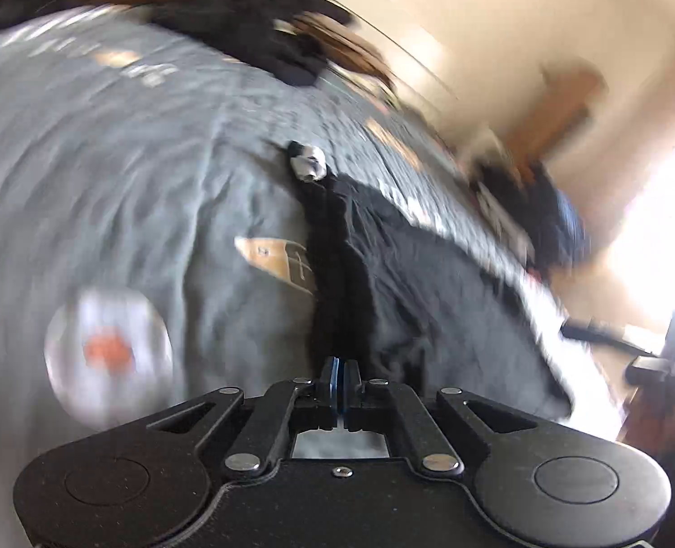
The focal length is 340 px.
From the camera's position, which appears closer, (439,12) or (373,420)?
(373,420)

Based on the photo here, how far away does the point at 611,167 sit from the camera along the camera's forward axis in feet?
4.735

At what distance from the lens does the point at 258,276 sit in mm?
238

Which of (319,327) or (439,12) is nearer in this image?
(319,327)

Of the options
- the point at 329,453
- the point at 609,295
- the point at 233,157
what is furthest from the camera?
the point at 609,295

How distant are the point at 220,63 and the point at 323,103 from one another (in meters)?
0.300

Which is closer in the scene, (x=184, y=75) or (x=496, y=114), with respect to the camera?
(x=184, y=75)

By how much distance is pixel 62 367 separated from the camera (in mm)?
113

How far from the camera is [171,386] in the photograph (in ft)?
0.483

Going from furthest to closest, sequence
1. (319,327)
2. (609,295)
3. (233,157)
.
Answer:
1. (609,295)
2. (233,157)
3. (319,327)

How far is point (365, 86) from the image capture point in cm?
137.3

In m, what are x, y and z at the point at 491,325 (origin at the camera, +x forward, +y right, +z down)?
(0.458, 0.228, 0.075)

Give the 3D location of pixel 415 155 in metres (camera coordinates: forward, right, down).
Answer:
(1.024, 0.250, -0.386)

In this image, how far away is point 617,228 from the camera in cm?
132.9

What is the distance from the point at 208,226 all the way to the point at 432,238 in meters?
0.370

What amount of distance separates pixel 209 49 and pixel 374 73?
109.0cm

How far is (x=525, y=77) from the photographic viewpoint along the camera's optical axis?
184.8 cm

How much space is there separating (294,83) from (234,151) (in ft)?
1.592

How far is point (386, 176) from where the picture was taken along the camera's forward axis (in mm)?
629

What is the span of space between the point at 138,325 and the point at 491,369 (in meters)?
0.376

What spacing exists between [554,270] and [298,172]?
0.994 metres

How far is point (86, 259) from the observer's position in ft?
0.505

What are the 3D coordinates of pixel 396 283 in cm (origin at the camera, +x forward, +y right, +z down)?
(35.4, 6.3, 1.0)
